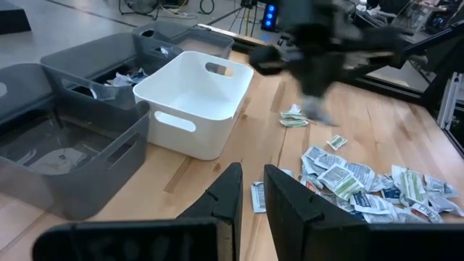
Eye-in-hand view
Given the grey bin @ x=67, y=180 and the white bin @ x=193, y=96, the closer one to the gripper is the grey bin.
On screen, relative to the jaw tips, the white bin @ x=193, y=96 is higher.
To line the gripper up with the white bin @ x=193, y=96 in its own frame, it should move 94 mm to the left and 40 mm down.
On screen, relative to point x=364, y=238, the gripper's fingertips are higher.
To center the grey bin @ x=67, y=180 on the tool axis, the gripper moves 160 mm to the left and 57 mm down.
